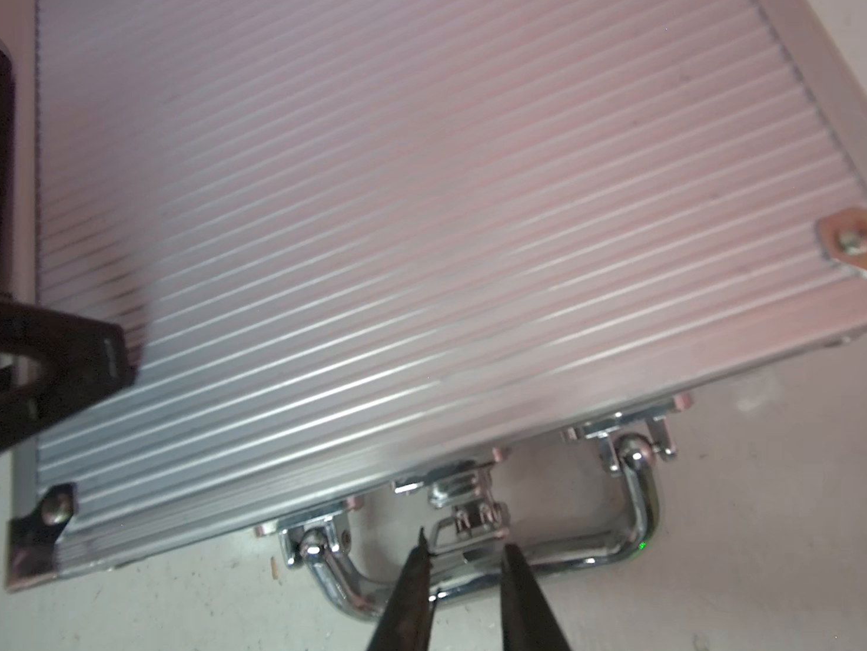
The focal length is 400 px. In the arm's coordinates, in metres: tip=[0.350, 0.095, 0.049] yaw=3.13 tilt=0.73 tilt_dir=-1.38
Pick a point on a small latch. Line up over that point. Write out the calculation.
Small latch: at (469, 517)
Spot straight below the gripper: (476, 553)
Offset right in the image ≈ -0.002 m
Offset up in the image ≈ 0.009 m
Image right, in the arm's axes = (cos(yaw), sin(yaw)) = (cos(3.13), sin(3.13)) = (-1.000, 0.012)
Image up, in the arm's axes = (-sin(yaw), cos(yaw)) = (-0.012, -1.000)
Move = offset right × image right + offset up × image up = -0.002 × (-1.000, 0.012) + 0.009 × (-0.012, -1.000) = (0.002, -0.009) m
Goal = tip + move = (0.350, 0.095) + (0.002, -0.009) = (0.352, 0.086) m
Length of the move = √(0.002² + (-0.009)²) = 0.009 m
Already lined up (within 0.02 m)? 0.009 < 0.02, so yes
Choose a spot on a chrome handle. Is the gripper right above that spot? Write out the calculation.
Chrome handle: at (640, 514)
Spot straight below the gripper: (476, 553)
Offset right in the image ≈ 0.048 m
Offset up in the image ≈ 0.008 m
Image right, in the arm's axes = (cos(yaw), sin(yaw)) = (cos(3.13), sin(3.13)) = (-1.000, 0.012)
Image up, in the arm's axes = (-sin(yaw), cos(yaw)) = (-0.012, -1.000)
Move = offset right × image right + offset up × image up = 0.048 × (-1.000, 0.012) + 0.008 × (-0.012, -1.000) = (-0.048, -0.007) m
Goal = tip + move = (0.350, 0.095) + (-0.048, -0.007) = (0.302, 0.088) m
Length of the move = √((-0.048)² + (-0.007)²) = 0.049 m
Lined up (within 0.02 m)? 0.049 ≥ 0.02, so no
